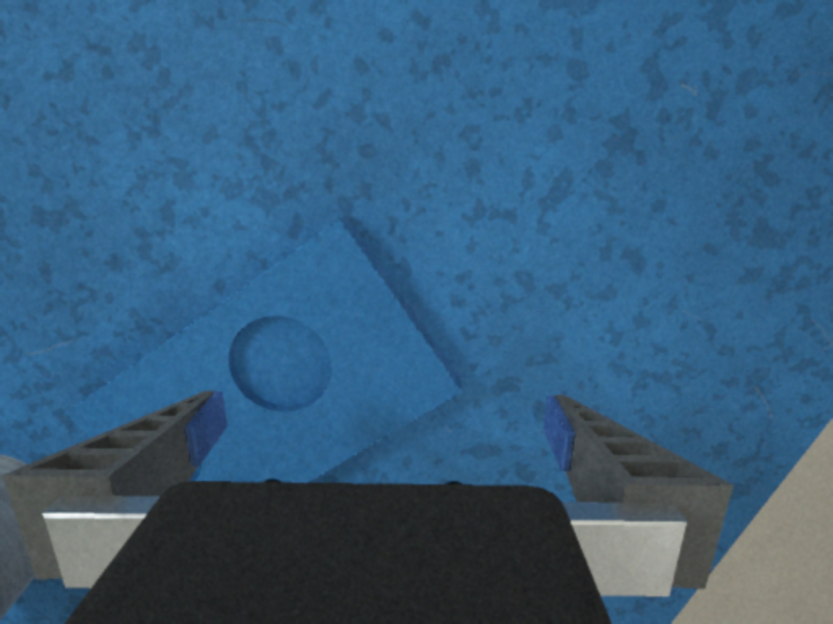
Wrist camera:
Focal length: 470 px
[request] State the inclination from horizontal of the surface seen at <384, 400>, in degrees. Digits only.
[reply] 0
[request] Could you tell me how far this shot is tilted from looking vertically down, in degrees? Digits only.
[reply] 17
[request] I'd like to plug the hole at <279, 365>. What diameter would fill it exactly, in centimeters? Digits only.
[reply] 4.0
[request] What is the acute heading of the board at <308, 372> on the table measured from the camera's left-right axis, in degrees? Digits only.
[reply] 34
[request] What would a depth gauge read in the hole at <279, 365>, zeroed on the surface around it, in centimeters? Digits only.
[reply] 0.5
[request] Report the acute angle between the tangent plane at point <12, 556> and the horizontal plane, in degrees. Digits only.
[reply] 83
